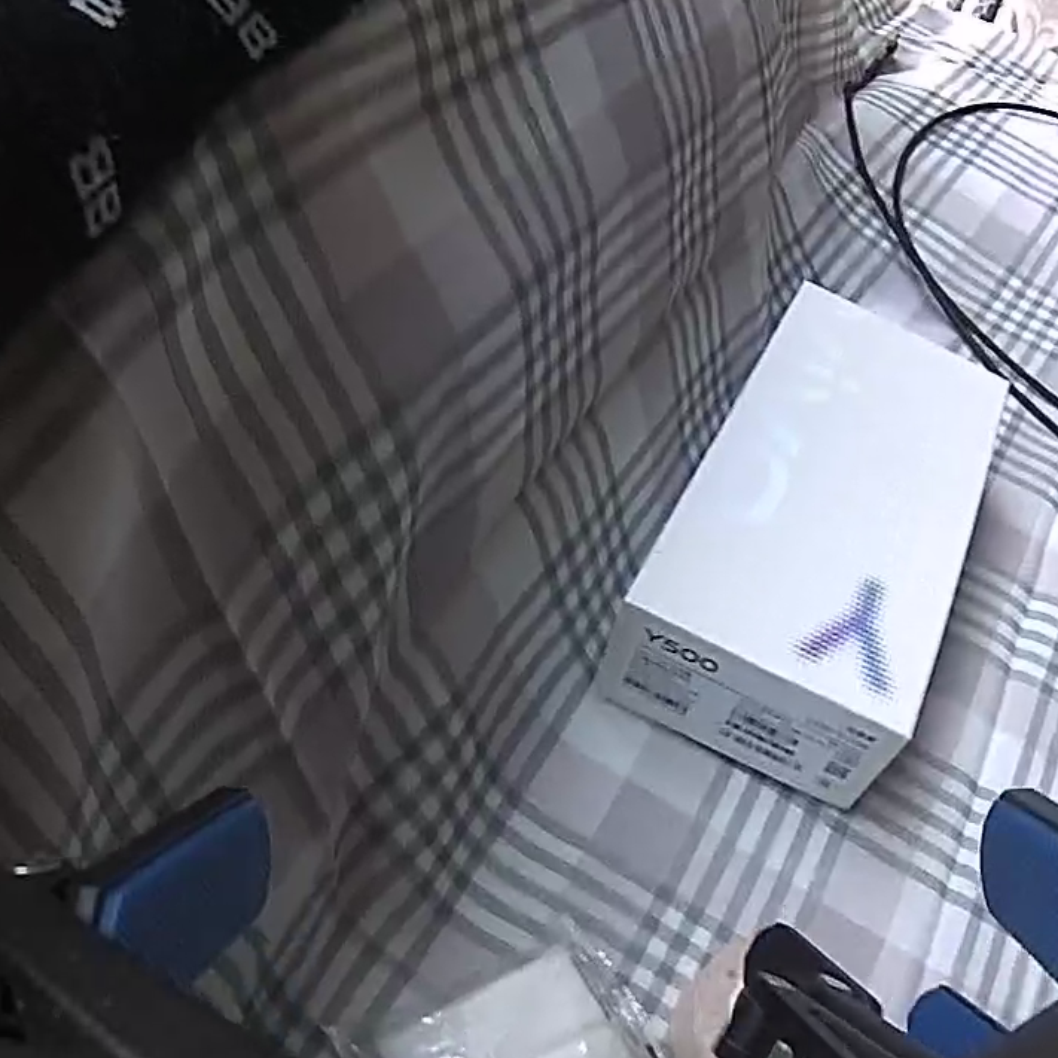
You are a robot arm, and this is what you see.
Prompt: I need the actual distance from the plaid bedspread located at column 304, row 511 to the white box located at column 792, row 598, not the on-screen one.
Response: about 15.4 centimeters

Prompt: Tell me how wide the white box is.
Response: about 9.2 centimeters

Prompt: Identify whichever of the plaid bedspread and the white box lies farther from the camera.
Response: the white box

